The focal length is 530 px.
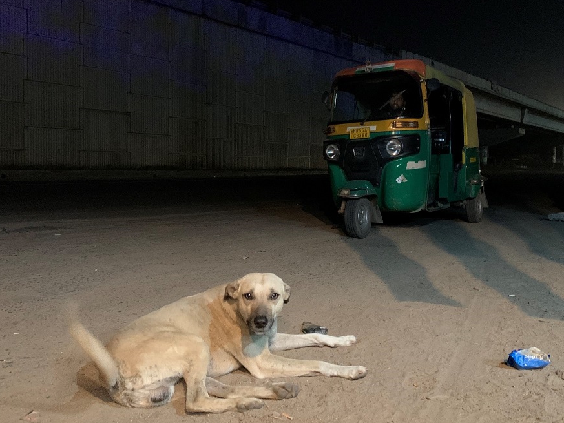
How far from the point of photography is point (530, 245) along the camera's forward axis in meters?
8.85

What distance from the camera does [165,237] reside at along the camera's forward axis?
28.4ft

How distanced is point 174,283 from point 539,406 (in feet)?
12.9

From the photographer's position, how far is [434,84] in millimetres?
8995

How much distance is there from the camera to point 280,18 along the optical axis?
112ft

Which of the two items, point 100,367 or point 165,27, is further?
point 165,27

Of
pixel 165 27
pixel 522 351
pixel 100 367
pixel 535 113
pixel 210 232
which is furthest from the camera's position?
pixel 535 113

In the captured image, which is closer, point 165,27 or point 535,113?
point 165,27

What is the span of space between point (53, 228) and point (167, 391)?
658 cm

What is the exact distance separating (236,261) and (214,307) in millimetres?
3306

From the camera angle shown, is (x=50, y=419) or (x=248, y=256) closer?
(x=50, y=419)

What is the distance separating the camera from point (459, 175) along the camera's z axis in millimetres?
10929

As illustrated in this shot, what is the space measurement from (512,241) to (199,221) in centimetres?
590

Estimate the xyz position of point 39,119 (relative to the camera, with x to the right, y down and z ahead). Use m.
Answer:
(-10.09, -3.86, 22.37)

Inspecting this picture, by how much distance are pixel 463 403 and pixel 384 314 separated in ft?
5.94

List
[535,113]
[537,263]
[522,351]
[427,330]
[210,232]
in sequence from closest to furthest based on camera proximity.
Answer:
[522,351] → [427,330] → [537,263] → [210,232] → [535,113]

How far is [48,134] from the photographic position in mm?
22631

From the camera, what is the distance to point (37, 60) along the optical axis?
2223 cm

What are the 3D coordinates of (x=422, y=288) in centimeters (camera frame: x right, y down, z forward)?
(161, 88, 605)

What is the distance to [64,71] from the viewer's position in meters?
23.2

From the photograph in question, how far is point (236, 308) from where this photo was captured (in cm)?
376

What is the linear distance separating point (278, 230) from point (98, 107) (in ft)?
57.4

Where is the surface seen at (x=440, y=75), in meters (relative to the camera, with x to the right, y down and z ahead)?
(3.14, -2.69, 10.29)
